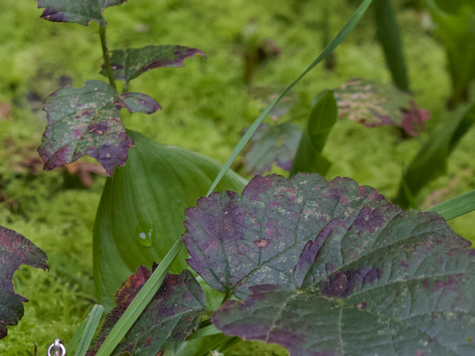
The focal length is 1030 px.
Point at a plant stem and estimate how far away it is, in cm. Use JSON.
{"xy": [108, 59], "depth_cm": 26.6}
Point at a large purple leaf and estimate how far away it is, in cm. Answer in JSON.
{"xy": [368, 303], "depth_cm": 21.1}
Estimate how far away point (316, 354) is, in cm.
19.9
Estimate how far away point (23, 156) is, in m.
0.357
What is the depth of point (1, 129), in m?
0.371
